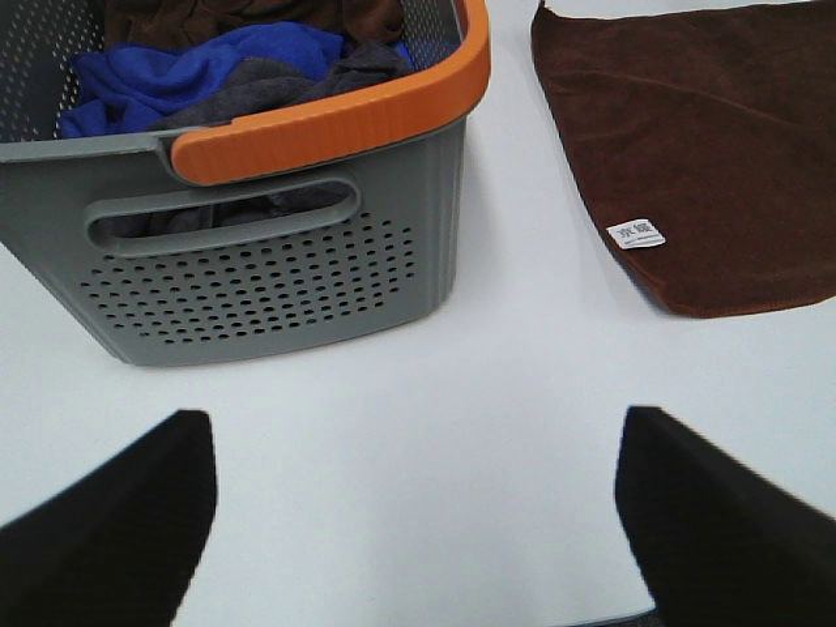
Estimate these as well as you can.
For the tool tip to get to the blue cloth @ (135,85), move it 18.2 centimetres left, 4.3 centimetres up and 35.5 centimetres forward.
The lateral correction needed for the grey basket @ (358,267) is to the left.
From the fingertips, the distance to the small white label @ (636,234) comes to 37.2 centimetres.
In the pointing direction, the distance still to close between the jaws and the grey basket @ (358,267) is 22.9 centimetres.
